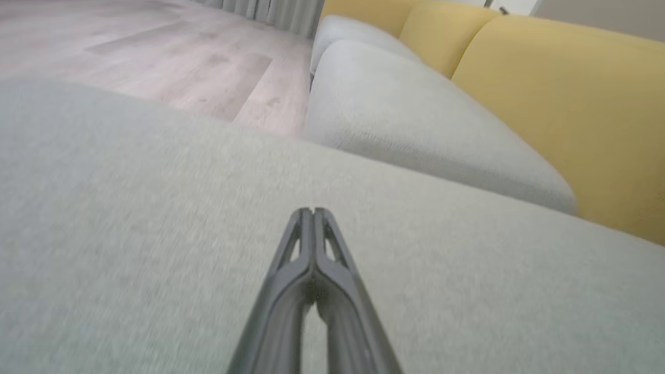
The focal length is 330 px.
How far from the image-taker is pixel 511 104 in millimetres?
1098

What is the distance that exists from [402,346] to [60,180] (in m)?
0.237

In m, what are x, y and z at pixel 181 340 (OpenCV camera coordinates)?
(-0.070, 0.071, 0.147)

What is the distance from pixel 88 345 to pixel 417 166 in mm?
570

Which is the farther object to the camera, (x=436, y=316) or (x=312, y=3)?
(x=312, y=3)

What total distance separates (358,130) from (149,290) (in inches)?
19.88

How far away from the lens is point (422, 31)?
82.55 inches

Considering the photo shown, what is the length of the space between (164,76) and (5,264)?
1.435 m

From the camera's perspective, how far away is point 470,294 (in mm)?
237

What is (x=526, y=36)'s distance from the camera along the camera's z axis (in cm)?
115.3

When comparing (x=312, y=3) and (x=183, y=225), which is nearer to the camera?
(x=183, y=225)

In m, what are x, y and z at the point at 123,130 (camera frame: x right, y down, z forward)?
(-0.186, -0.050, 0.283)

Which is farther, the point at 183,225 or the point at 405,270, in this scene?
the point at 405,270

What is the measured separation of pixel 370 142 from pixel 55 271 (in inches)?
20.38

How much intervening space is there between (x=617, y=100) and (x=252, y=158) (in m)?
0.843

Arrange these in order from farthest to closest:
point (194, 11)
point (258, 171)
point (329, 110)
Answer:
1. point (194, 11)
2. point (329, 110)
3. point (258, 171)

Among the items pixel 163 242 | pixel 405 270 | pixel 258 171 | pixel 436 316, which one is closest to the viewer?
pixel 163 242

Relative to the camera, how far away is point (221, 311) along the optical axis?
0.541 ft

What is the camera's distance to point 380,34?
2.162 meters

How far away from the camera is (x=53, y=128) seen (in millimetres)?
256

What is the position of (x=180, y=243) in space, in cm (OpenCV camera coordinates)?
(-9.1, 3.4, 19.2)

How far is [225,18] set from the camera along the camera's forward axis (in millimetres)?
2874

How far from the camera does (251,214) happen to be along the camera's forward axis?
0.769 feet
